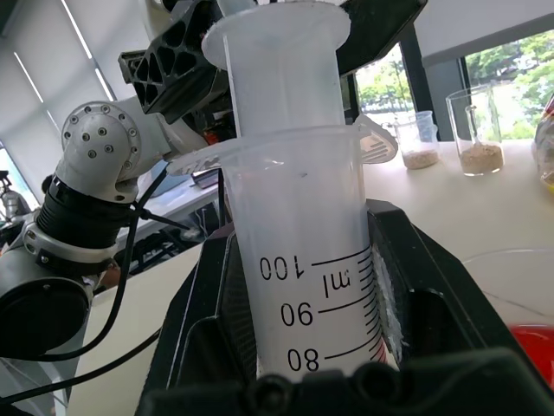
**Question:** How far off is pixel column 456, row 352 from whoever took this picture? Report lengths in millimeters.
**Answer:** 63 millimetres

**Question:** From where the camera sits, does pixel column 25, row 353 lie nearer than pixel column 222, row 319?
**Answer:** nope

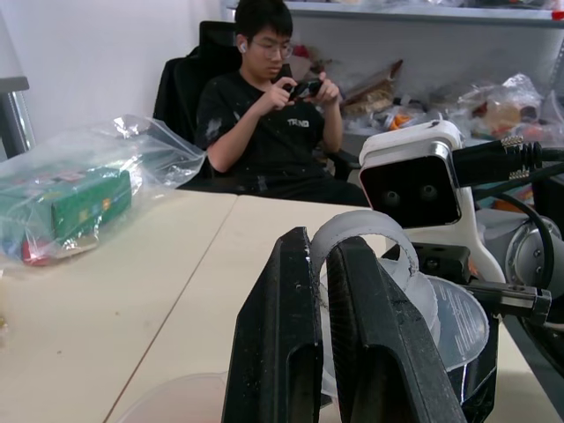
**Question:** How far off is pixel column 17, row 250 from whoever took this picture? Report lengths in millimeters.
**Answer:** 436 millimetres

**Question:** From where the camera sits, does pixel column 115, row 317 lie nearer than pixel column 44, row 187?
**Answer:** yep

